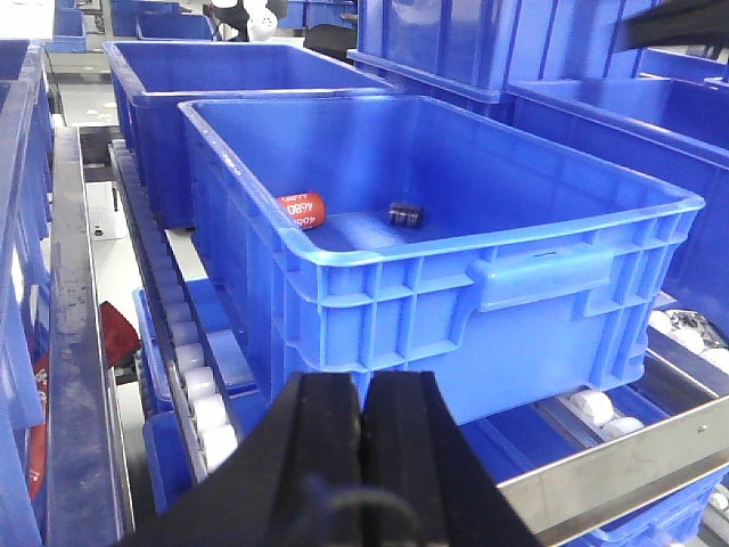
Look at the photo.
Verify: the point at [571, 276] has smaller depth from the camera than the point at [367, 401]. no
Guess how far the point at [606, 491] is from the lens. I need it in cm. ~41.6 cm
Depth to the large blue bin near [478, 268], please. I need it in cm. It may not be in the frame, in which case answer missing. ~33.7 cm
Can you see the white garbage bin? no
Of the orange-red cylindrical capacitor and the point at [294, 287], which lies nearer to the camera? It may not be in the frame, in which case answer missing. the point at [294, 287]
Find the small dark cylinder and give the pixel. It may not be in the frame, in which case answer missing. [404, 213]
